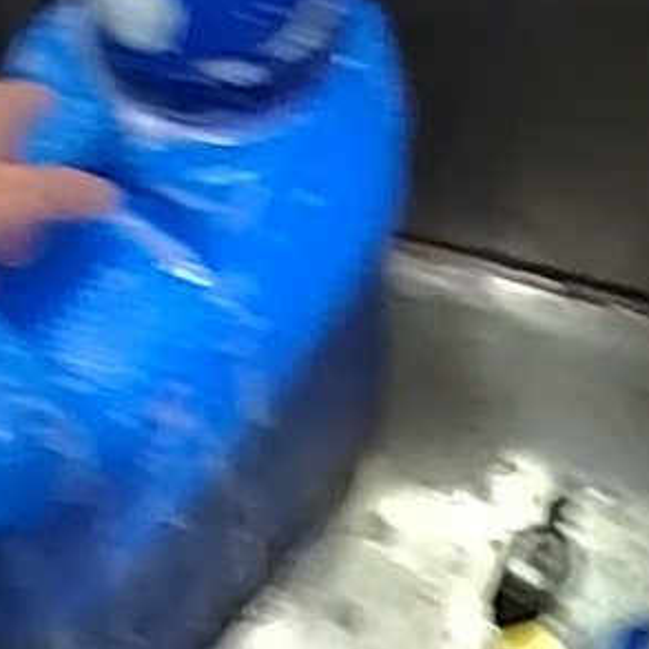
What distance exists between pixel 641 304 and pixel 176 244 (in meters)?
0.520

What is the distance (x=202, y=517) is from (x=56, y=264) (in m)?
0.187

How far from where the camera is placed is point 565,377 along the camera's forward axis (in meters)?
1.029

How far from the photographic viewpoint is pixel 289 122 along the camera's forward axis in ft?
2.079

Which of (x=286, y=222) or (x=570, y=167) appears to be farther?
(x=570, y=167)

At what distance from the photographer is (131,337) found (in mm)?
622

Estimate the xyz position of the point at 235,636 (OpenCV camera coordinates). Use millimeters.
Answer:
(-60, 214, 932)

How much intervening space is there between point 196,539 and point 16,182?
261 millimetres

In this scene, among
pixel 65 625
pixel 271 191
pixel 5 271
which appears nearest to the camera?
pixel 5 271

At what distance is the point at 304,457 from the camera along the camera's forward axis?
0.886 metres

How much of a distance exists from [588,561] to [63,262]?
19.16 inches

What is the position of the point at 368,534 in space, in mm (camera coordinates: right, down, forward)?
(32, 151, 970)

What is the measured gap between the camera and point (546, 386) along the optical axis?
103.1 centimetres

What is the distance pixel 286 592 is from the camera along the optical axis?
948mm

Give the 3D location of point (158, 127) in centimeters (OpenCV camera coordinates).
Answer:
(-7.5, -8.9, 63.1)

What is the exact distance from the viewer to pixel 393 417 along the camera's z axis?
1.038 metres

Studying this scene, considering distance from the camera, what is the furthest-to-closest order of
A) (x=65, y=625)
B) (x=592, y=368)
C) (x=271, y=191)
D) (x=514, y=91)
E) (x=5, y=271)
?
1. (x=592, y=368)
2. (x=514, y=91)
3. (x=65, y=625)
4. (x=271, y=191)
5. (x=5, y=271)

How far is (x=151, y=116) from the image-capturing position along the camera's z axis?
0.630 metres

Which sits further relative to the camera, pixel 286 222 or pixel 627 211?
pixel 627 211

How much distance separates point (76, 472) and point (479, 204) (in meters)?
0.524

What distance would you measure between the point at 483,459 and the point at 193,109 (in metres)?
0.473

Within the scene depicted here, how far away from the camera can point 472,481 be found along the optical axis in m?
1.010

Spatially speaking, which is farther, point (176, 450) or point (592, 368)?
point (592, 368)
